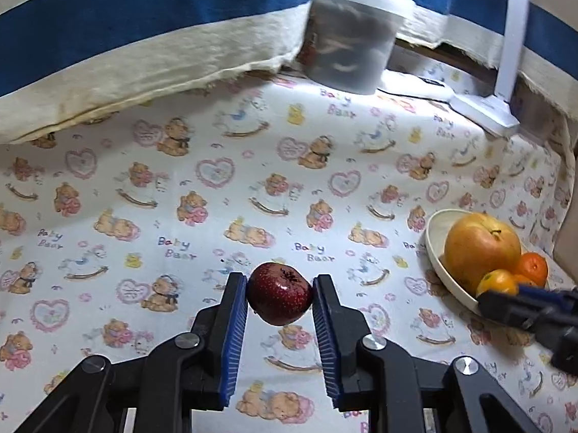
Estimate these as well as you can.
I need to know whether the small dark red fruit at x=279, y=294 is too wide for fingers that open to 1.2 centimeters. Is it? Return a boolean.
true
In this photo, with respect to the patterned cloth at x=50, y=251, does the small dark red fruit at x=279, y=294 appear left or right?
right
The patterned cloth at x=50, y=251 is fixed in place; which horizontal direction should the plastic tub at x=355, y=20 be shifted to reach it?
left
From the camera's point of view, does the small dark red fruit at x=279, y=294 need to move closer or farther to get to the plastic tub at x=355, y=20?
farther
